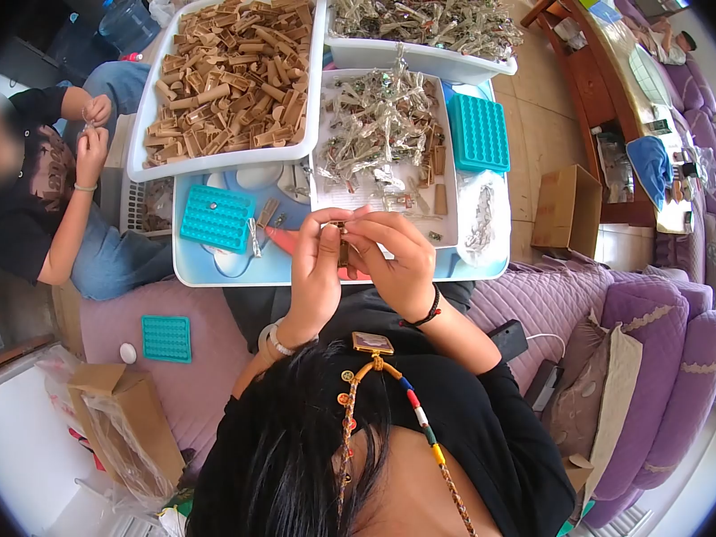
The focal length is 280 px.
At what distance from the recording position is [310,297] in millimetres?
240

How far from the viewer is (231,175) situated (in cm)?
39.8

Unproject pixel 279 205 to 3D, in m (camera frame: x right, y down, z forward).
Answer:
(-0.121, -0.097, 0.403)

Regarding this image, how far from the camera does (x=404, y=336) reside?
36.5cm

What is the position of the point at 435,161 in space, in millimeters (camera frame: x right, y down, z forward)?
(123, -171, 404)

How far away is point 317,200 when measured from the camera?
41.0 centimetres

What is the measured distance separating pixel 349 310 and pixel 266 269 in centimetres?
14.5

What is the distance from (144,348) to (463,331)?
617 mm

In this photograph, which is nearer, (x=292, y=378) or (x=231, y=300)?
(x=292, y=378)

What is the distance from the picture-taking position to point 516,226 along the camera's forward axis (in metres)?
1.021

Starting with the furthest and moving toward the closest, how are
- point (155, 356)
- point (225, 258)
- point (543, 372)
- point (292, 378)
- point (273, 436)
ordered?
point (543, 372), point (155, 356), point (225, 258), point (292, 378), point (273, 436)

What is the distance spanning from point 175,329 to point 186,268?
0.548 ft

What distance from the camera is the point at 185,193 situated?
1.271ft

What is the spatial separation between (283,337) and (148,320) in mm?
423

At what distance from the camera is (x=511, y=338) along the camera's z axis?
0.498 m

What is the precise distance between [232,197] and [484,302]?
53.9cm

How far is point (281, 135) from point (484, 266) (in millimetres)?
364

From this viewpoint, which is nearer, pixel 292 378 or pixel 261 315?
pixel 292 378

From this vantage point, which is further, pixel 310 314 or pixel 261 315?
pixel 261 315

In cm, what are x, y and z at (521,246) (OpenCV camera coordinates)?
(69.8, -9.5, 102.9)

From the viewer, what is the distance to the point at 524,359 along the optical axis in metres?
0.548

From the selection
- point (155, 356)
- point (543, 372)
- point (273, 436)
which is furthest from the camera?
point (543, 372)

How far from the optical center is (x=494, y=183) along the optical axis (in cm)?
42.7
